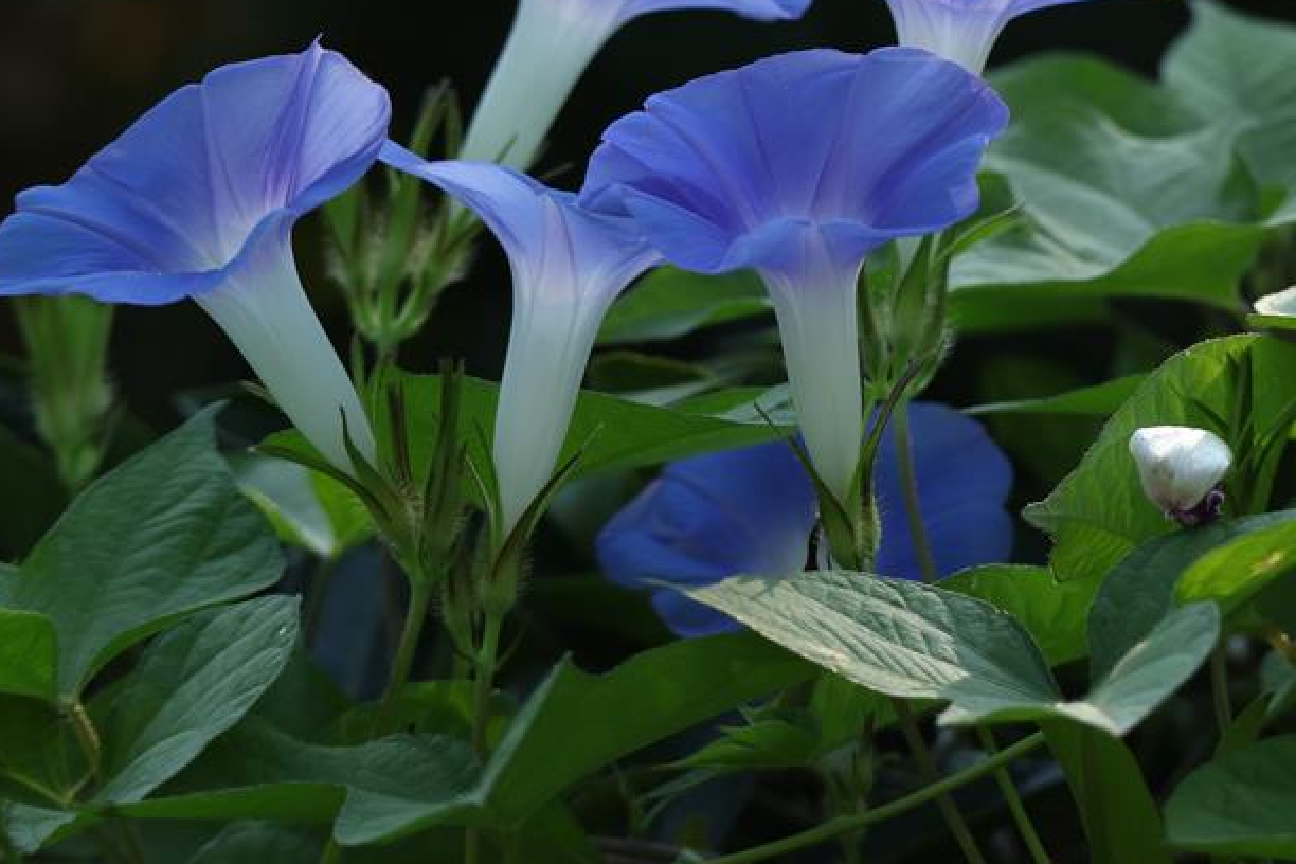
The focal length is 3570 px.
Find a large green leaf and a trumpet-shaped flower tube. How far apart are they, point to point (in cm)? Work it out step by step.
Large green leaf: at (958, 646), depth ≈ 49.5 cm
Trumpet-shaped flower tube: at (805, 195), depth ≈ 53.4 cm
Offset across the image ≈ 6.8 cm
Depth offset = 53.4 - 49.5 = 3.9 cm
Distance = √(offset across the image² + depth offset²) = √(6.8² + 3.9²) = 7.8 cm
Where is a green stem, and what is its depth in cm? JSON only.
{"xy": [710, 862], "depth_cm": 53.3}
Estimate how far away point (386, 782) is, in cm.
50.7
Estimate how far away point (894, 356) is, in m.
0.563
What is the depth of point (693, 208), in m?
0.522
